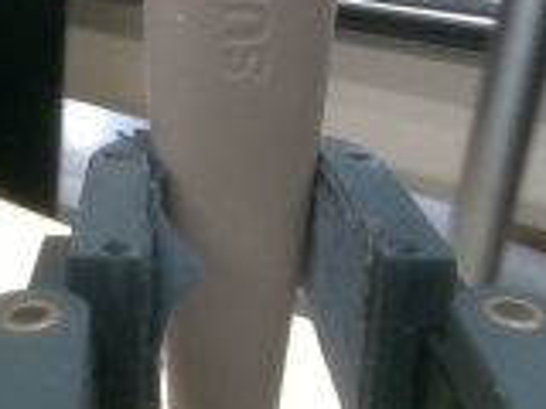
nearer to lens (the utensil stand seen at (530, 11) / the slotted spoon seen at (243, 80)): the slotted spoon
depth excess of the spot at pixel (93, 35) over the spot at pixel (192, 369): 182.8 centimeters
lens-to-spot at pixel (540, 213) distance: 155.9 centimeters
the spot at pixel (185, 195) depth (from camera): 9.8 centimeters
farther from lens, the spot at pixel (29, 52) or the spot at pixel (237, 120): the spot at pixel (29, 52)
